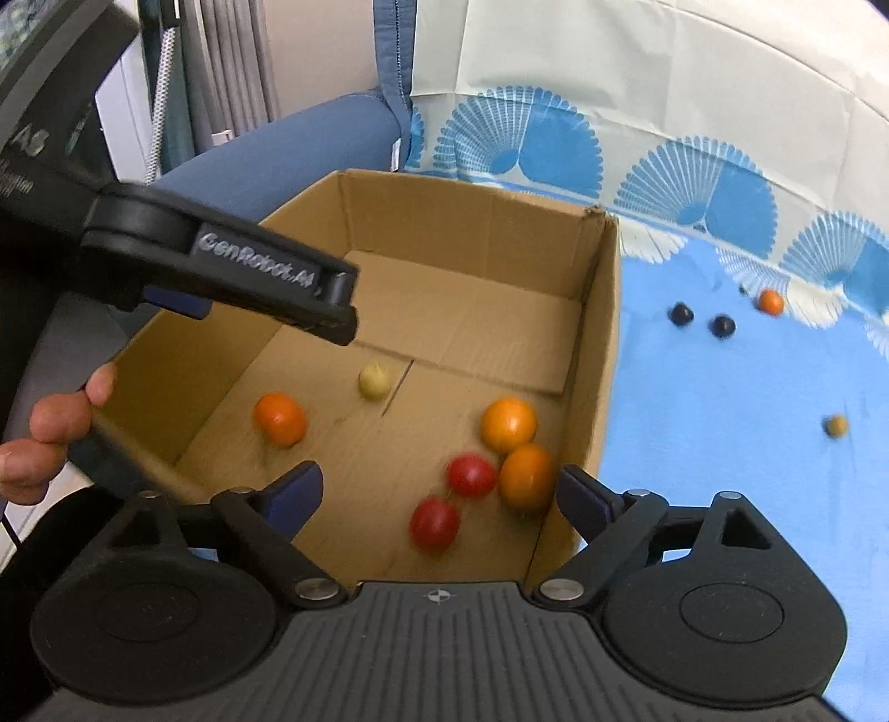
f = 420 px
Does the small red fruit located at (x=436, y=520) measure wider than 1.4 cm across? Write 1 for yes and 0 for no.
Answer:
1
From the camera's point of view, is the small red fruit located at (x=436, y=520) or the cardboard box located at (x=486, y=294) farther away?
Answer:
The cardboard box.
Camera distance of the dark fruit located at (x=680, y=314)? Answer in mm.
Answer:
403 mm.
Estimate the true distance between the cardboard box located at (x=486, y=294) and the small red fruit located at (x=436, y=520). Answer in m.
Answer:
0.244 m.
